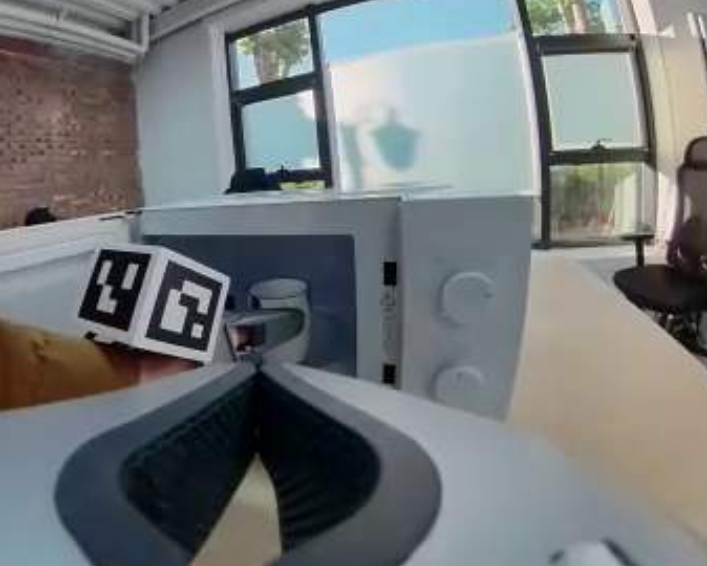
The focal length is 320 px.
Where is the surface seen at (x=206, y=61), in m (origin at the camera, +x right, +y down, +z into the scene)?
(-1.250, -1.999, 2.197)

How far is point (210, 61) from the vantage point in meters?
2.185

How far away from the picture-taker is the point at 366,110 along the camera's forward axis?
2358 millimetres

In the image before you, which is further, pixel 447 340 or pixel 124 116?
pixel 124 116

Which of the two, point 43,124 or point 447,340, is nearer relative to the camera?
point 447,340

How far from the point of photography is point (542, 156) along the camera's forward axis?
2.142m

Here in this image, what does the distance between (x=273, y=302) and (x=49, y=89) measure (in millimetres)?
3145

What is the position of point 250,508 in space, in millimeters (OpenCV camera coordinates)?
(-78, 206, 255)

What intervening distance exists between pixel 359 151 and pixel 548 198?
1.485 m

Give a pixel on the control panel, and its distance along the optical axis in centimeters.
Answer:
[460, 307], 26.3 centimeters

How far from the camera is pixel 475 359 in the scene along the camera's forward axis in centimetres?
27.6

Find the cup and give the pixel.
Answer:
[296, 342]

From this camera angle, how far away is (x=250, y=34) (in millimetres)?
2287

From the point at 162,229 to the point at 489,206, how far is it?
1.125 ft

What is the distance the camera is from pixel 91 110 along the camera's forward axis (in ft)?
6.548

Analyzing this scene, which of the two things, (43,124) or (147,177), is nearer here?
(43,124)

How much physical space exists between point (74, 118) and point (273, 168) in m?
1.974

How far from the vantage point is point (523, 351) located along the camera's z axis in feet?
1.610

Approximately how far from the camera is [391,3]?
200.9 cm
